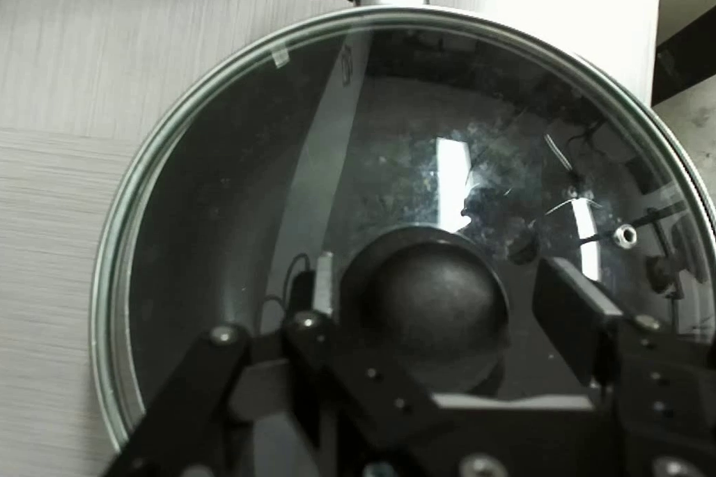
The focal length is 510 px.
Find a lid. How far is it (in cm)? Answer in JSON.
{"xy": [399, 124], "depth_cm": 23.0}
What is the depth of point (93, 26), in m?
0.33
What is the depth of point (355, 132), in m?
0.23
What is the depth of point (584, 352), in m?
0.14
